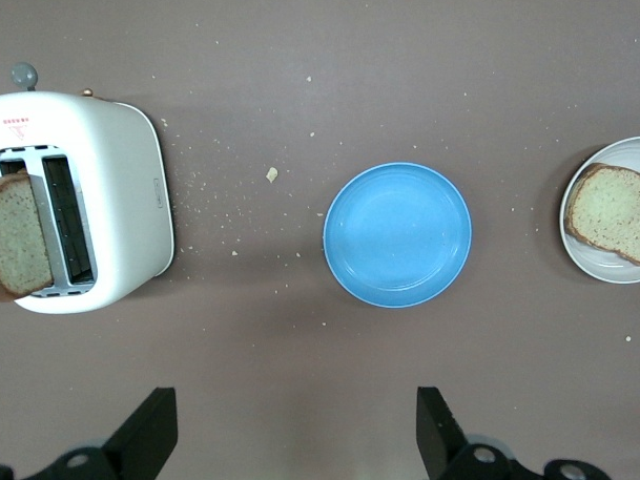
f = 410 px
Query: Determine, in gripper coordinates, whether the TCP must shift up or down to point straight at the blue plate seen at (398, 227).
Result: Up
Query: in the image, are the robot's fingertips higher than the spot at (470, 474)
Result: Yes
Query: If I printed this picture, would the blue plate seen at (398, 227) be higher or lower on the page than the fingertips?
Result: Higher
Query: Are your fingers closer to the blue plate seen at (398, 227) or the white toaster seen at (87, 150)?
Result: The white toaster
